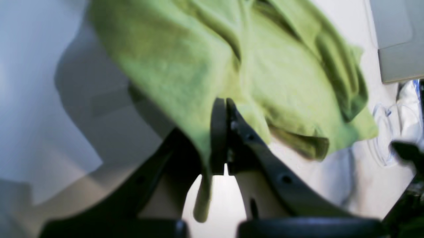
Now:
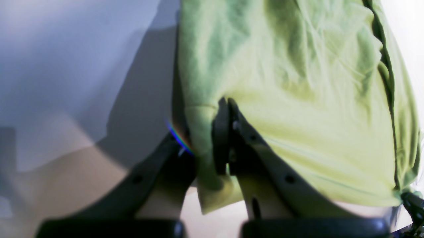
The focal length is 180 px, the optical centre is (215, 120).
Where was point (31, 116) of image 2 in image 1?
out of view
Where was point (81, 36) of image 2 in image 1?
out of view
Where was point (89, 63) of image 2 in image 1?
out of view
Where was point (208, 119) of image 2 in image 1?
moved
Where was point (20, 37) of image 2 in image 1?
out of view
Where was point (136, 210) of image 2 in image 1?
on the gripper
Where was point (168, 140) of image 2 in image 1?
on the gripper
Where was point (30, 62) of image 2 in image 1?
out of view
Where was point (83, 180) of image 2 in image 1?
out of view
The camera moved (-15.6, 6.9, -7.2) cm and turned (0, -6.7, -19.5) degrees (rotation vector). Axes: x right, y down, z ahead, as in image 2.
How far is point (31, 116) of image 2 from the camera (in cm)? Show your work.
Same point in image 1: out of view, so can't triangulate
Depth: about 10.2 cm
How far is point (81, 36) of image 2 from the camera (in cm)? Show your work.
Same point in image 1: out of view, so can't triangulate
Depth: about 11.0 cm
